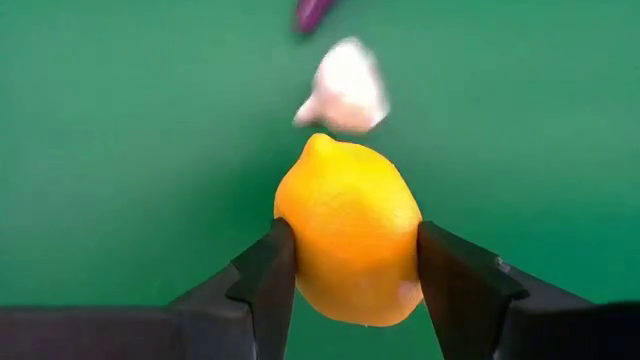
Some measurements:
lens-to-yellow lemon near (x=348, y=230) distance (cm): 9.5
lens-to-pixel (x=616, y=232) distance (cm): 19.1
lens-to-whitish garlic bulb near (x=344, y=85) distance (cm): 13.1
lens-to-pixel (x=518, y=99) distance (cm): 17.2
lens-to-pixel (x=480, y=120) distance (cm): 17.1
lens-to-pixel (x=77, y=297) distance (cm): 15.6
depth order pixel (x=342, y=319) vs pixel (x=479, y=52) - farther: pixel (x=479, y=52)
